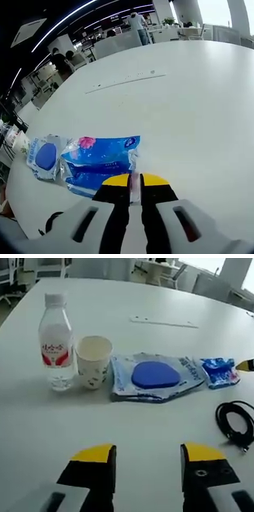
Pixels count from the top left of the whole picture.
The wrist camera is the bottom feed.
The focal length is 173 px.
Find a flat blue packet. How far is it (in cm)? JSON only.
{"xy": [154, 376], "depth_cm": 36.5}
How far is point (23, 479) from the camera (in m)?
0.152
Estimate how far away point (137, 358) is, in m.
0.395
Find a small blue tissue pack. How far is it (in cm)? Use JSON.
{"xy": [218, 372], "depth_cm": 43.3}
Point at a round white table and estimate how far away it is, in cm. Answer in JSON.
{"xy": [13, 437], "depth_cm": 19.0}
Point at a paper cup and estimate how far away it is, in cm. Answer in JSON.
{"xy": [94, 361], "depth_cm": 25.4}
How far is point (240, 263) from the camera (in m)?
2.365
